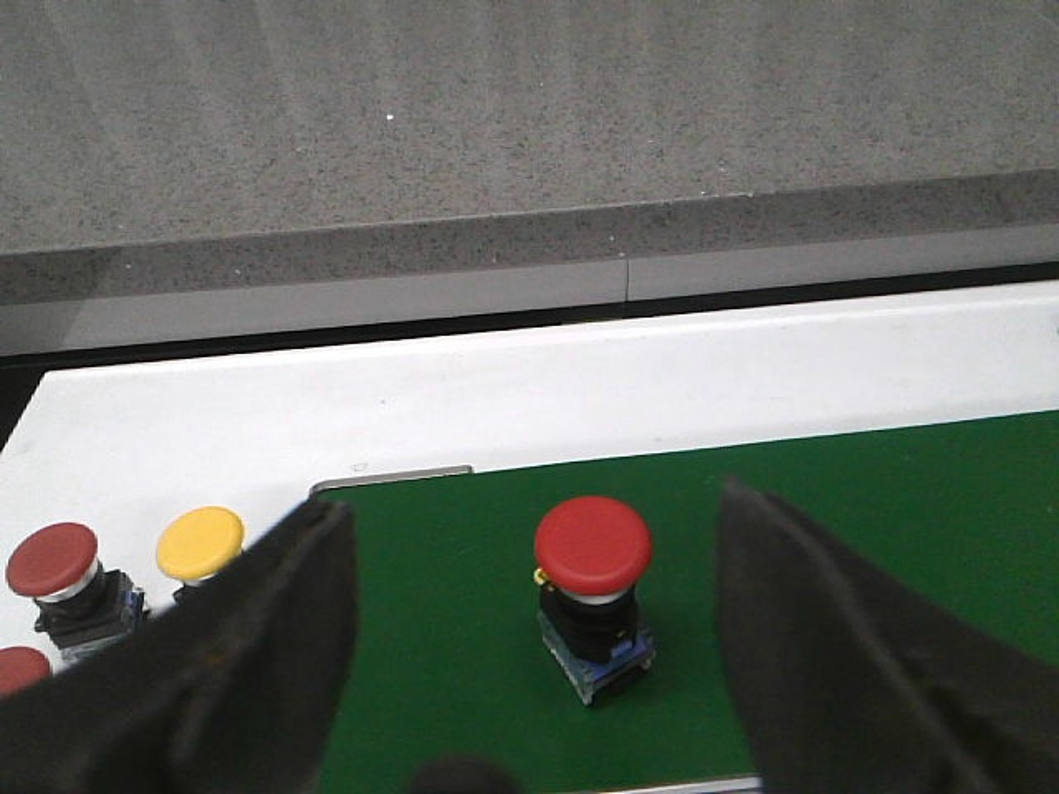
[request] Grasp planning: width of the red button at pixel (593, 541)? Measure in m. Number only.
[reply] 0.038
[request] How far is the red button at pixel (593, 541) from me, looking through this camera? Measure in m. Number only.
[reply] 0.270
